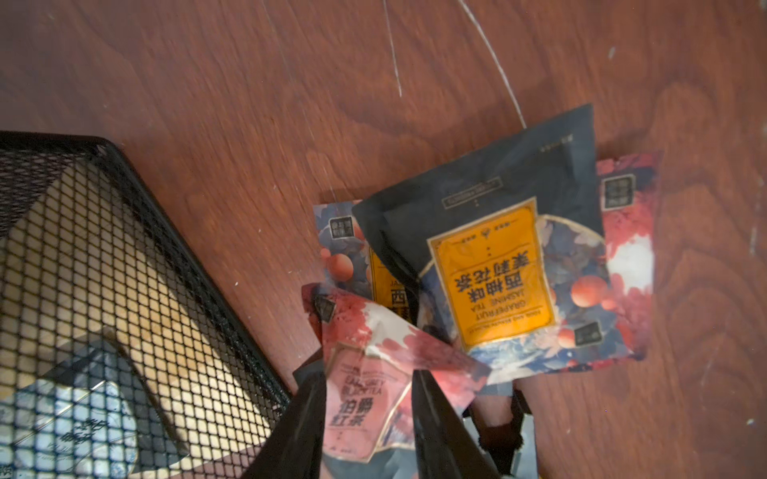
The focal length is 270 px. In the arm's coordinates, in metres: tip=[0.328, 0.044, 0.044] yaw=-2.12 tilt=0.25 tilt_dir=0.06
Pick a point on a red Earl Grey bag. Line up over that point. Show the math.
Red Earl Grey bag: at (361, 398)
Where the gripper would land: (375, 390)
Offset right in the image ≈ -0.005 m
Offset up in the image ≈ -0.003 m
Image right, in the arm's axes = (cos(yaw), sin(yaw)) = (cos(-2.12), sin(-2.12)) = (-0.522, -0.853)
Image up, in the arm's axes = (-sin(yaw), cos(yaw)) = (0.853, -0.522)
Move = offset right × image right + offset up × image up = -0.005 × (-0.522, -0.853) + (-0.003) × (0.853, -0.522) = (0.000, 0.006) m
Goal = tip + move = (0.328, 0.044) + (0.000, 0.006) = (0.328, 0.050) m
Distance to move = √(0.000² + 0.006²) = 0.006 m
Lined up before the move (within 0.02 m)? 0.006 < 0.02, so yes
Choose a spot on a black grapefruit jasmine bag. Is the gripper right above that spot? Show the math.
Black grapefruit jasmine bag: at (494, 269)
Where the gripper would land: (375, 390)
Offset right in the image ≈ 0.039 m
Offset up in the image ≈ 0.039 m
Image right, in the arm's axes = (cos(yaw), sin(yaw)) = (cos(-2.12), sin(-2.12)) = (-0.522, -0.853)
Image up, in the arm's axes = (-sin(yaw), cos(yaw)) = (0.853, -0.522)
Move = offset right × image right + offset up × image up = 0.039 × (-0.522, -0.853) + 0.039 × (0.853, -0.522) = (0.013, -0.054) m
Goal = tip + move = (0.328, 0.044) + (0.013, -0.054) = (0.341, -0.010) m
Distance to move = √(0.013² + (-0.054)²) = 0.056 m
Lined up (within 0.02 m)? 0.056 ≥ 0.02, so no
